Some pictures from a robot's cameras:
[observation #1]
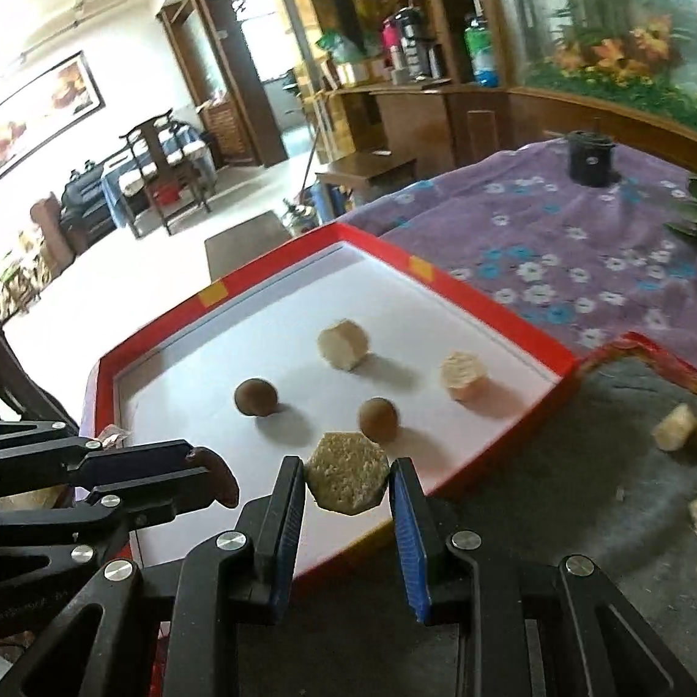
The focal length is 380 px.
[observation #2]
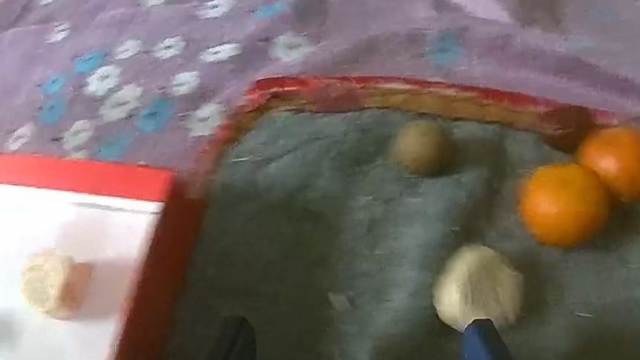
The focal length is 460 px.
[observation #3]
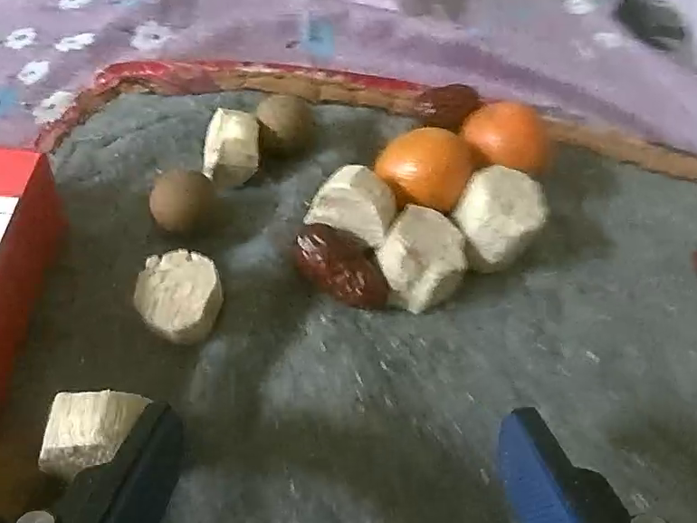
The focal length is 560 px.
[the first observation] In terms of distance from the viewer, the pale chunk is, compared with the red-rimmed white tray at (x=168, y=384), closer.
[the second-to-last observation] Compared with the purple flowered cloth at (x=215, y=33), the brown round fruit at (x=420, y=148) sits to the right in the photo.
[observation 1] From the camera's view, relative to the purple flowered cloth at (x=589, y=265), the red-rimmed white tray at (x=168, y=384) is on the left.
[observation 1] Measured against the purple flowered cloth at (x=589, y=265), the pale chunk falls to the left in the image.
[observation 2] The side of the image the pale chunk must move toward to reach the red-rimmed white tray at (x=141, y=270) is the left.
